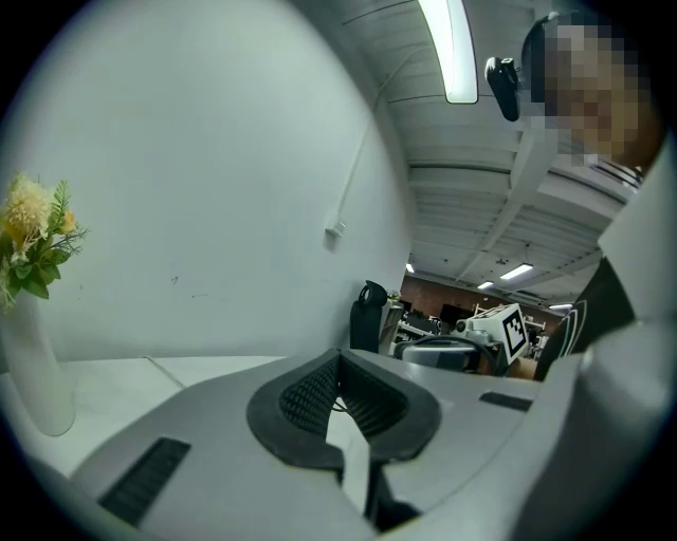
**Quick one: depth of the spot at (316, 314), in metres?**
0.809 metres

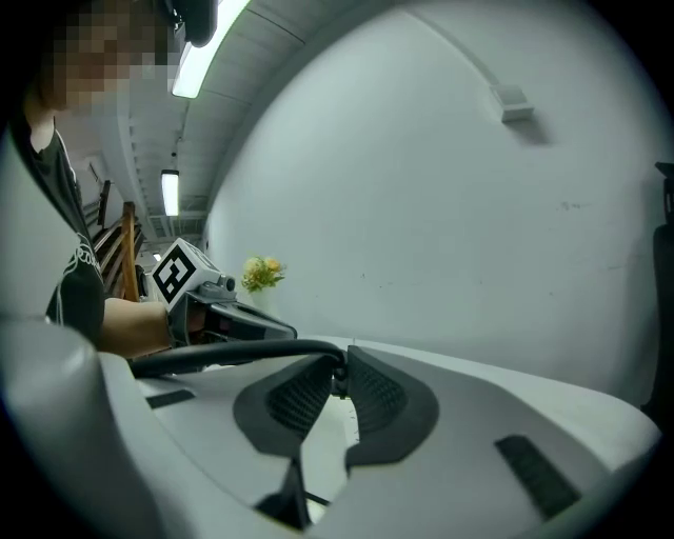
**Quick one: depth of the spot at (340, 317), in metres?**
0.598 metres

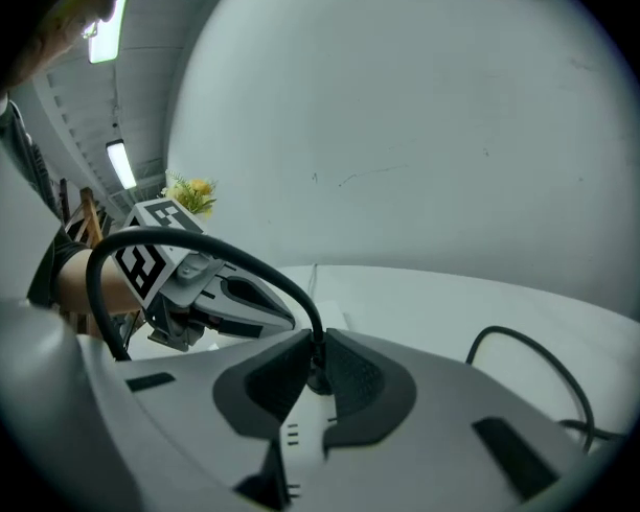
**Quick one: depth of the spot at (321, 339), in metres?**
0.105 metres

